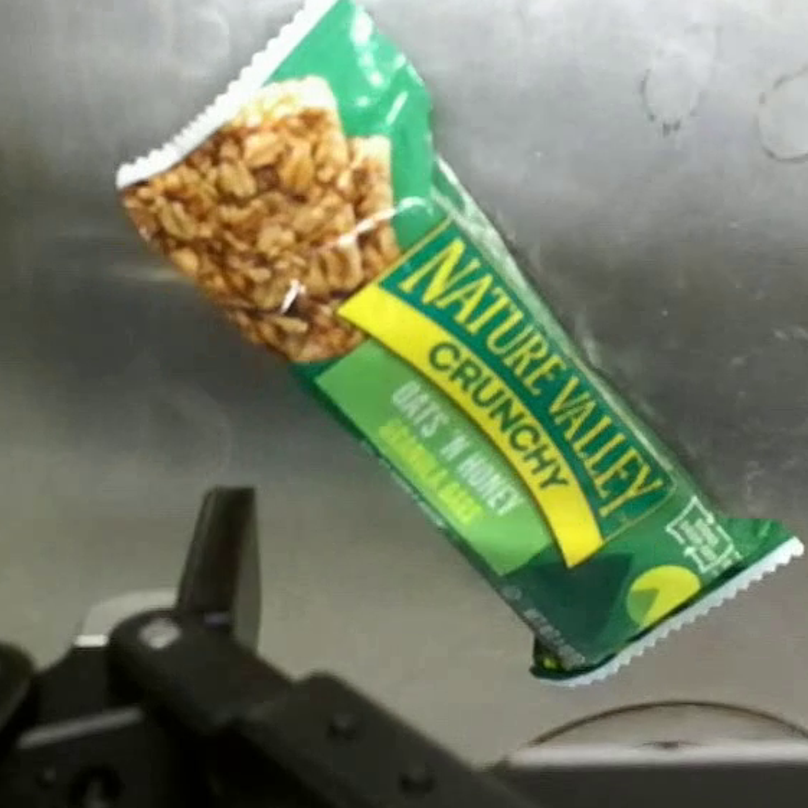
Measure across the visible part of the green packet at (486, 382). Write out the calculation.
Actual span ≈ 12.9 cm
Edges: (225, 91), (696, 616)
Span in the image = √((696 − 225)² + (616 − 91)²) = 705 px
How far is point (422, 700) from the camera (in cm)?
23.1
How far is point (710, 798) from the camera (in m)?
0.088
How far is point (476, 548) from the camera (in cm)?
19.1
